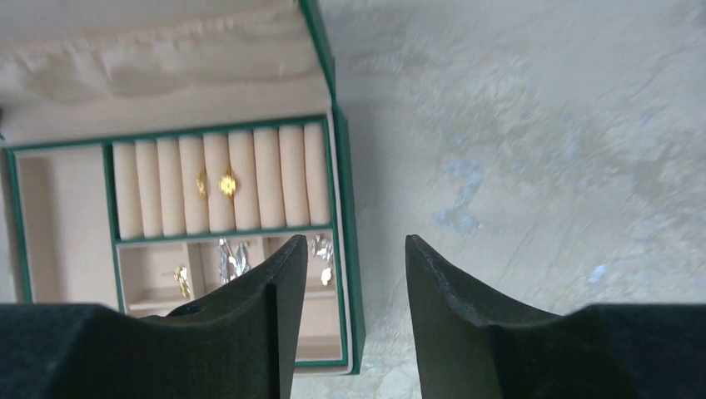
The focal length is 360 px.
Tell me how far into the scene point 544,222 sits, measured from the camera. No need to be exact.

around 11 in

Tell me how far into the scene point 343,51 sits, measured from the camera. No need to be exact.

around 11 in

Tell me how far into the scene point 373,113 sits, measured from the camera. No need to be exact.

around 11 in

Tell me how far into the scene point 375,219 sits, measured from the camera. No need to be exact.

around 11 in

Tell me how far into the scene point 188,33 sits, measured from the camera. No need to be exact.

around 7 in

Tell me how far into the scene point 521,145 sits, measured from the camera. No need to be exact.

around 11 in

